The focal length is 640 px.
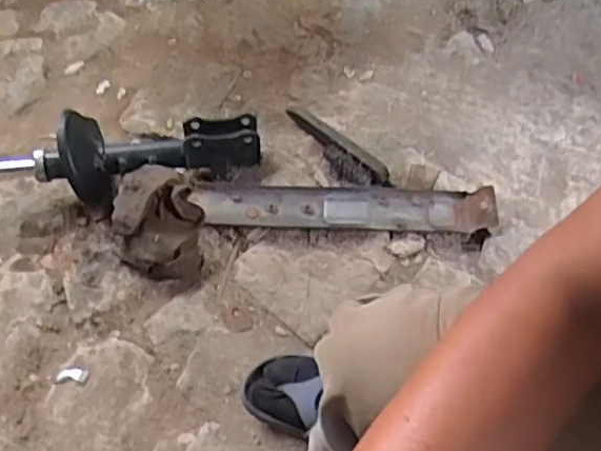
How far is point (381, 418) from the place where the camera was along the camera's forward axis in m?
0.315

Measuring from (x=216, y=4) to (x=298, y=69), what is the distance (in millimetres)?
255

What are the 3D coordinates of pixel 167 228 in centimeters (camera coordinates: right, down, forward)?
(-20.4, 0.4, 97.7)

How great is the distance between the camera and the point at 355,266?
993mm

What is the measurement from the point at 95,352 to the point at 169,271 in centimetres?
15.8

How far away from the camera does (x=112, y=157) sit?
1.059 m

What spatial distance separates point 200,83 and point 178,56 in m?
0.100

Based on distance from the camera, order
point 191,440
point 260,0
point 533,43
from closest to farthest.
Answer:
1. point 191,440
2. point 533,43
3. point 260,0

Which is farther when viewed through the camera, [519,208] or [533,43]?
[533,43]

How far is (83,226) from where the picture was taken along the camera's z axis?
1.076 metres

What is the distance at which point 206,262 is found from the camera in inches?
39.84

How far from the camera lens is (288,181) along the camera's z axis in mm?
1083

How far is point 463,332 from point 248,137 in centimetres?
78.1

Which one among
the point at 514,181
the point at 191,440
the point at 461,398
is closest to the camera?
the point at 461,398

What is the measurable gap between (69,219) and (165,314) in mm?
283

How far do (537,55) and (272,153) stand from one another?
542mm

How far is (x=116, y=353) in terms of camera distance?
91.9 cm

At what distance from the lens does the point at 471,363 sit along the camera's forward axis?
310 millimetres

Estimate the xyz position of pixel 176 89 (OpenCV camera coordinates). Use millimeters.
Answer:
(-240, -263, 1218)

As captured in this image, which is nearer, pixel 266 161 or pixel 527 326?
pixel 527 326

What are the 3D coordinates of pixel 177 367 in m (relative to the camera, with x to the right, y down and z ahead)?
(-0.175, 0.201, 0.907)

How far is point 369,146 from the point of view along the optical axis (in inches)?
44.98

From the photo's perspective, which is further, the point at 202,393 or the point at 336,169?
the point at 336,169
